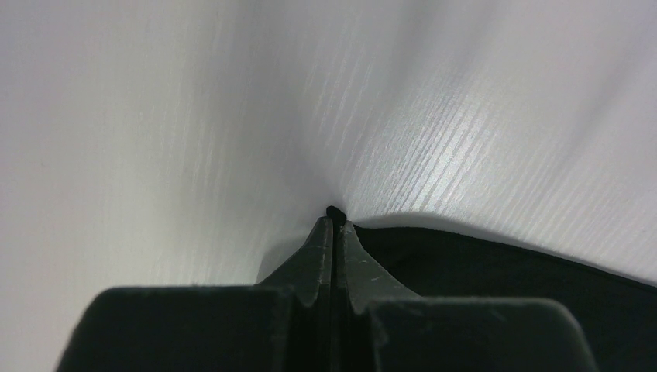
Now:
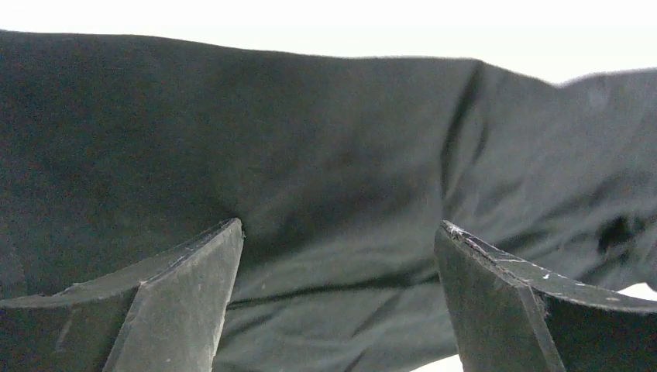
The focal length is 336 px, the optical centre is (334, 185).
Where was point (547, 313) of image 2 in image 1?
on the gripper
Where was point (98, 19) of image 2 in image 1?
out of view
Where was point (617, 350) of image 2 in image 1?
on the gripper
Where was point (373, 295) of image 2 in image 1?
out of view
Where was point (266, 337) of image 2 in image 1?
out of view
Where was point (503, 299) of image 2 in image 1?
on the gripper
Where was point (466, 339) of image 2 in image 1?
on the gripper
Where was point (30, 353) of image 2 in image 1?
on the gripper
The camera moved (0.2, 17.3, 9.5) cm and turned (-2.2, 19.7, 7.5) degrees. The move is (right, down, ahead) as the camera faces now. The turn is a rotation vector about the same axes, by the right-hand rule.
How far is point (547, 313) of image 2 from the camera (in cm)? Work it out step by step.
In image 1: it moves with the camera, so can't triangulate
Depth: about 6.8 cm
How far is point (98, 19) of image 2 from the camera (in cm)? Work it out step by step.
In image 1: out of view, so can't triangulate
Depth: about 10.0 cm
